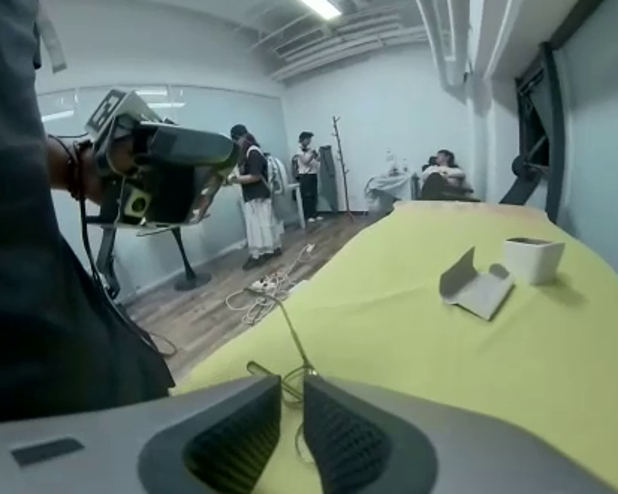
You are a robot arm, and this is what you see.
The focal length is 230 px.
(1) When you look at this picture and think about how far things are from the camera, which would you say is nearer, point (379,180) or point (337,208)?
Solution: Point (379,180)
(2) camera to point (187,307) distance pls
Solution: Roughly 1.75 m
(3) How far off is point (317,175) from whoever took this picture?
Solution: Roughly 3.74 m
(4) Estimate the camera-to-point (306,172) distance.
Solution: Roughly 3.71 m
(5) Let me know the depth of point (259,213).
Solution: Roughly 2.41 m
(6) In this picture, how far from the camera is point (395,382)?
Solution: Roughly 0.24 m
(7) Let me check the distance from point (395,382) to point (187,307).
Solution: Roughly 1.94 m
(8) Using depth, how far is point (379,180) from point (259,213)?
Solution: Roughly 1.91 m
